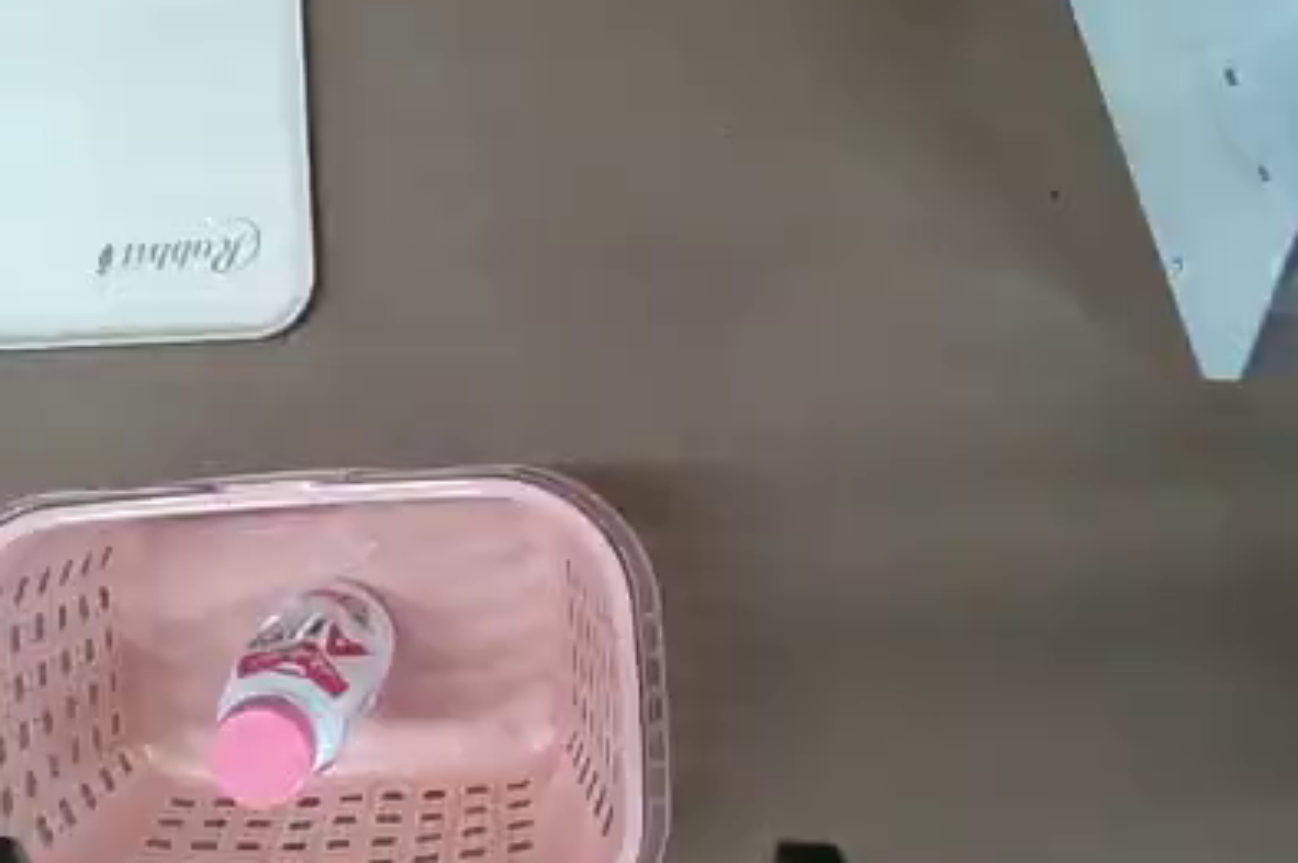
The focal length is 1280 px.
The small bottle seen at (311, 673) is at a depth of 52cm.
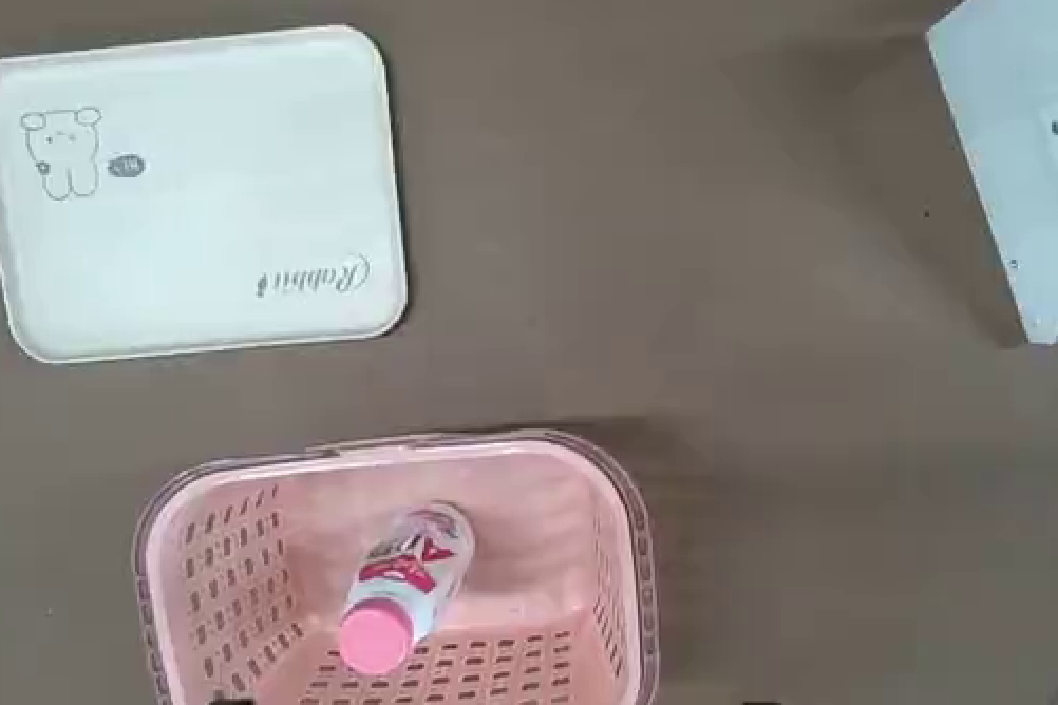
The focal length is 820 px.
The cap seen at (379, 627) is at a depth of 44cm.
